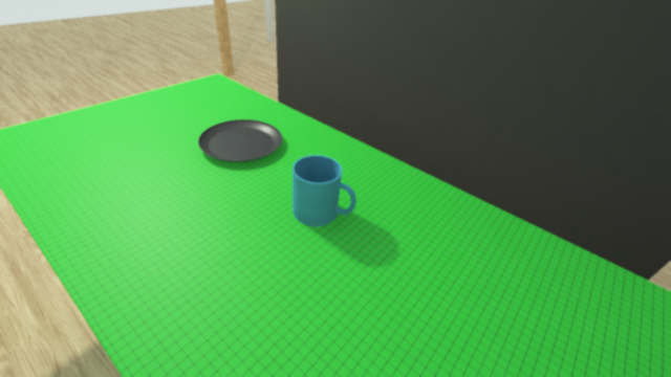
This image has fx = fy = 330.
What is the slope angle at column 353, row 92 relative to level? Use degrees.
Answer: 90
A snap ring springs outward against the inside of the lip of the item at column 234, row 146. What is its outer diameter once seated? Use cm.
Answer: 19.2
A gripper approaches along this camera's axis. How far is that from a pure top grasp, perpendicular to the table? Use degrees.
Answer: 51
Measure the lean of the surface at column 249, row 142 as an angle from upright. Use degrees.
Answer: 90
